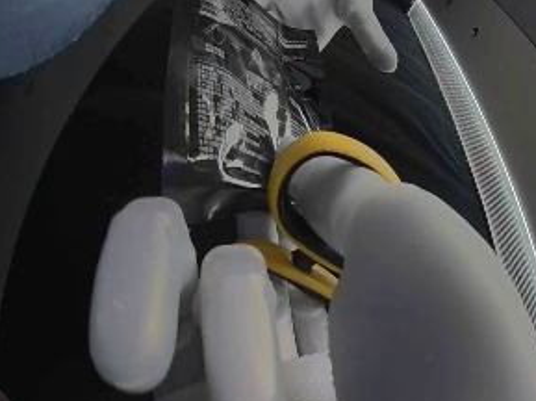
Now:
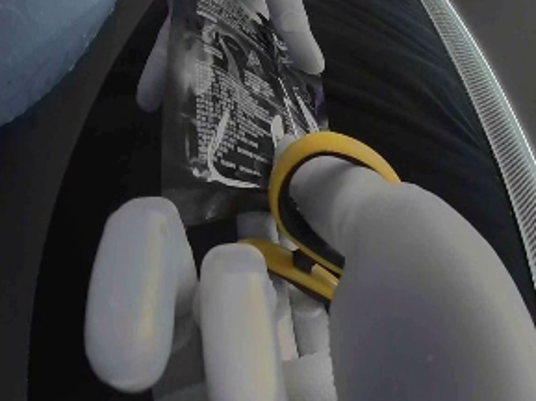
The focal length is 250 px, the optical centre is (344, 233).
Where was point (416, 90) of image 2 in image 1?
[405, 120]
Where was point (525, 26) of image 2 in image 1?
[516, 69]
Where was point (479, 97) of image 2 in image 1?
[466, 134]
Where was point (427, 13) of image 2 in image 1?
[422, 48]
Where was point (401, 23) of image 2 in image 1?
[396, 54]
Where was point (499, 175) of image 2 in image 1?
[482, 211]
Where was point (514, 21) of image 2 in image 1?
[506, 63]
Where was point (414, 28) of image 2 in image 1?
[408, 61]
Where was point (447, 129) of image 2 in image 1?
[433, 161]
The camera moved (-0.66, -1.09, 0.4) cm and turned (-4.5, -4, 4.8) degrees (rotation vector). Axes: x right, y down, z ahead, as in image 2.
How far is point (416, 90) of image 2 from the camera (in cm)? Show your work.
In image 1: (405, 120)
Lens distortion: too large to triangulate
Depth by eye ≈ 125.3 cm
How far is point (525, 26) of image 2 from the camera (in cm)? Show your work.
In image 1: (516, 69)
Lens distortion: too large to triangulate
Depth by eye ≈ 112.0 cm
